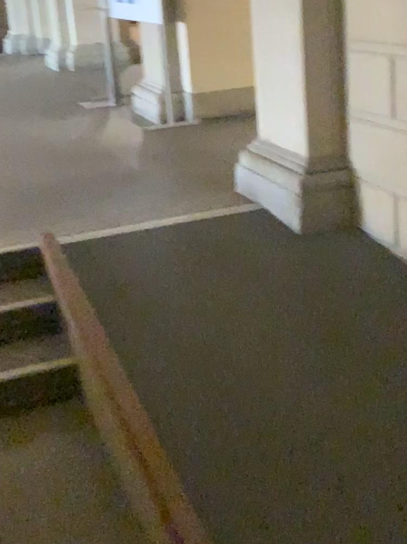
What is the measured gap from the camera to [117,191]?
14.6 feet

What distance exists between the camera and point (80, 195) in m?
4.44

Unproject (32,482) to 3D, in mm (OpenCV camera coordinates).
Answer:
(-530, 645, 2768)

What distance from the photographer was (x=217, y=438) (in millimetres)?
2420

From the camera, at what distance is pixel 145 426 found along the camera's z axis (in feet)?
7.89

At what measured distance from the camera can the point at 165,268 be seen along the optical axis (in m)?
3.43

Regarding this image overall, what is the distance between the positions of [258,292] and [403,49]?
106cm

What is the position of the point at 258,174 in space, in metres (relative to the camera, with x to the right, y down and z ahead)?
(0.26, -0.47, 4.12)

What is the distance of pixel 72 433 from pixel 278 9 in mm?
2050

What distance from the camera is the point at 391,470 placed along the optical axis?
7.39 feet

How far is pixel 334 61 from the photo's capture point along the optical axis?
3538 millimetres

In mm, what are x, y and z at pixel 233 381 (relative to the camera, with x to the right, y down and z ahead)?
(93, 330, 2669)

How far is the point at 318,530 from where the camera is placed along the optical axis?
2.08 m

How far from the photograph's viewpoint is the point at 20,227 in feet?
13.2
